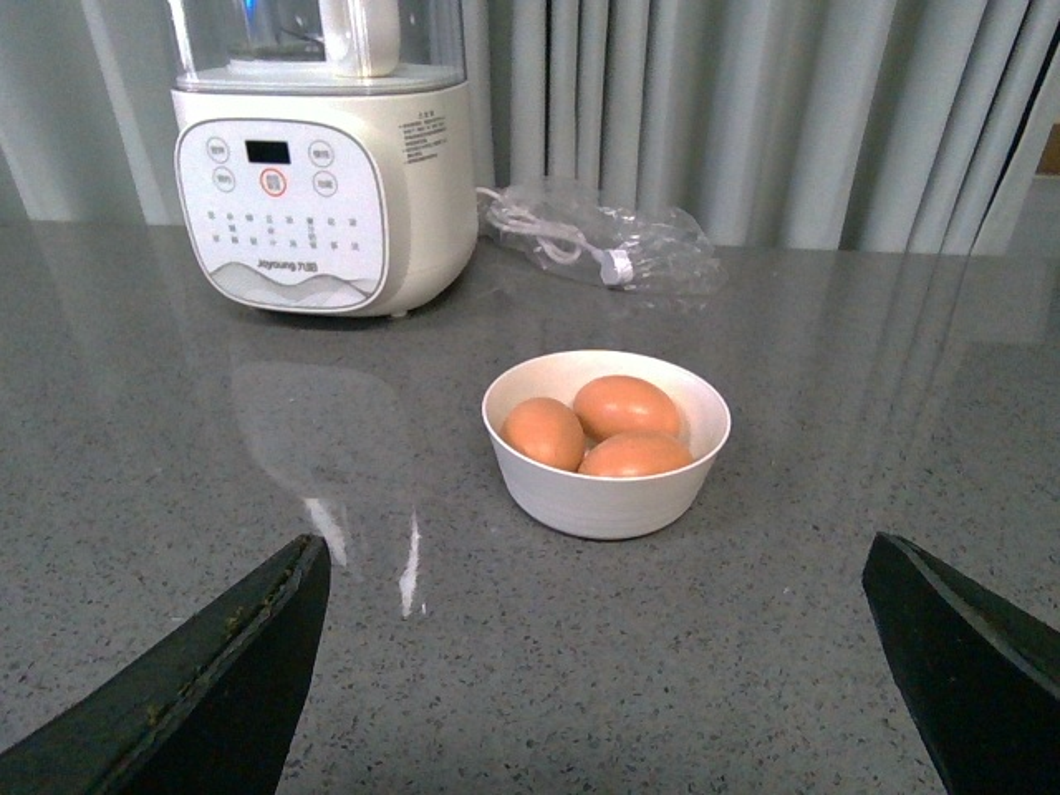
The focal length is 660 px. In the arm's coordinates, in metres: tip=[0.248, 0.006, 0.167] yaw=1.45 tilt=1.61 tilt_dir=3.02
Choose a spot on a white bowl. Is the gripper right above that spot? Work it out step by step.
White bowl: at (583, 505)
Where the gripper would land: below the image
Error right in the image ≈ 0.012 m
Error up in the image ≈ 0.154 m
Image right, in the arm's axes = (cos(yaw), sin(yaw)) = (cos(1.45), sin(1.45)) = (0.121, 0.993)
Image up, in the arm's axes = (-sin(yaw), cos(yaw)) = (-0.993, 0.121)
Move = error right × image right + error up × image up = 0.012 × (0.121, 0.993) + 0.154 × (-0.993, 0.121) = (-0.151, 0.031) m
Target = tip + move = (0.248, 0.006) + (-0.151, 0.031) = (0.097, 0.037) m
Distance to move = √((-0.151)² + 0.031²) = 0.154 m
Lined up (within 0.02 m)? 0.154 ≥ 0.02, so no
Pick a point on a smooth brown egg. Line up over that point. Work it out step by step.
Smooth brown egg: at (542, 429)
Where the gripper would land: below the image
Error right in the image ≈ -0.006 m
Error up in the image ≈ 0.193 m
Image right, in the arm's axes = (cos(yaw), sin(yaw)) = (cos(1.45), sin(1.45)) = (0.121, 0.993)
Image up, in the arm's axes = (-sin(yaw), cos(yaw)) = (-0.993, 0.121)
Move = error right × image right + error up × image up = -0.006 × (0.121, 0.993) + 0.193 × (-0.993, 0.121) = (-0.192, 0.017) m
Target = tip + move = (0.248, 0.006) + (-0.192, 0.017) = (0.056, 0.023) m
Distance to move = √((-0.192)² + 0.017²) = 0.193 m
Lined up before moving (within 0.02 m)? 0.193 ≥ 0.02, so no
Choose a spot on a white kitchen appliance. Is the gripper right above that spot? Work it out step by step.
White kitchen appliance: at (325, 181)
Where the gripper would land: below the image
Error right in the image ≈ -0.146 m
Error up in the image ≈ 0.371 m
Image right, in the arm's axes = (cos(yaw), sin(yaw)) = (cos(1.45), sin(1.45)) = (0.121, 0.993)
Image up, in the arm's axes = (-sin(yaw), cos(yaw)) = (-0.993, 0.121)
Move = error right × image right + error up × image up = -0.146 × (0.121, 0.993) + 0.371 × (-0.993, 0.121) = (-0.386, -0.100) m
Target = tip + move = (0.248, 0.006) + (-0.386, -0.100) = (-0.138, -0.094) m
Distance to move = √((-0.386)² + (-0.100)²) = 0.399 m
Lined up (within 0.02 m)? 0.399 ≥ 0.02, so no
